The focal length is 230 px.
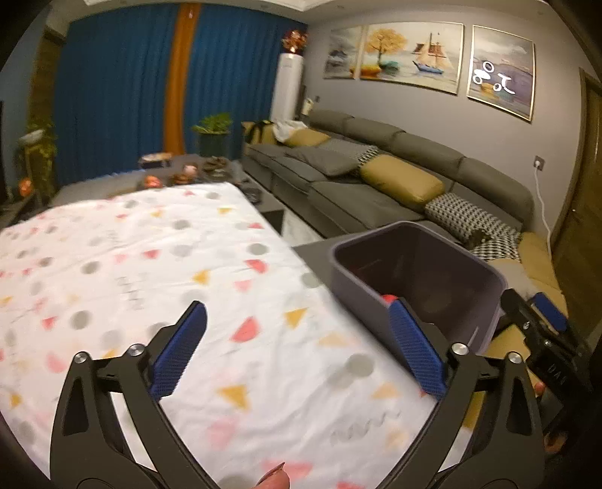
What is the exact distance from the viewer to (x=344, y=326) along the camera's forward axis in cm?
24.8

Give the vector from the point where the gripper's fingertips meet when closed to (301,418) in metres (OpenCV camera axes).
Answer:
(0.003, 0.117, 0.020)

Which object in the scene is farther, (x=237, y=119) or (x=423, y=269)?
(x=237, y=119)

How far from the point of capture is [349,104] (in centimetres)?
230.7

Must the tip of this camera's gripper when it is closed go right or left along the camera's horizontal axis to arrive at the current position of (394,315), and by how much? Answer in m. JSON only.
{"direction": "right", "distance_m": 0.049}

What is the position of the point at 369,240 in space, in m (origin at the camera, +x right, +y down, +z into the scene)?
(0.106, 0.002, 0.334)

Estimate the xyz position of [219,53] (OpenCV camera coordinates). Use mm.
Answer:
(-1044, -2461, 2150)

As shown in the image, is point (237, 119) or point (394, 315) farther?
point (237, 119)

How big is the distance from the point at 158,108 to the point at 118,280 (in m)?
2.99

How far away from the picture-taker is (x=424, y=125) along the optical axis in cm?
162.6

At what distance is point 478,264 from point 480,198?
1.38 m

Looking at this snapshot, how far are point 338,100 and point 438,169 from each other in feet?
5.37

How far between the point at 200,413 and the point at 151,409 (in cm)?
14.5

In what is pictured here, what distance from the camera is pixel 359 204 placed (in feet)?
4.32

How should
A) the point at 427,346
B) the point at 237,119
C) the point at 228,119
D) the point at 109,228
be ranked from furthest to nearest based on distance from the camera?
the point at 237,119 → the point at 228,119 → the point at 109,228 → the point at 427,346

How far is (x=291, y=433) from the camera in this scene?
13.7 centimetres

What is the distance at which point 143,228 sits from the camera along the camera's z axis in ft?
1.11

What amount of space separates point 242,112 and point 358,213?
253.0cm

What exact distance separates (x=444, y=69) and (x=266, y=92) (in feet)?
8.00

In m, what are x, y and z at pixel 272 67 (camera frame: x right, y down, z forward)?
(-0.377, -2.515, 2.639)

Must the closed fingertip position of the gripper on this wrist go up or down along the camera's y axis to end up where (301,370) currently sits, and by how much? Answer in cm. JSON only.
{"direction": "down", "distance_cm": 9.1}

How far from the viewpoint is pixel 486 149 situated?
121.4 centimetres

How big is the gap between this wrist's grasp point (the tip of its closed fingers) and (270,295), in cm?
15.1

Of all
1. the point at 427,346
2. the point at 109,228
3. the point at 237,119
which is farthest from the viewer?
the point at 237,119

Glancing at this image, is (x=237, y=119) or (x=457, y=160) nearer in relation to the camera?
(x=457, y=160)

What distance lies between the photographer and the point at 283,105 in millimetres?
2800

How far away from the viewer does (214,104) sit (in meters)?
2.53
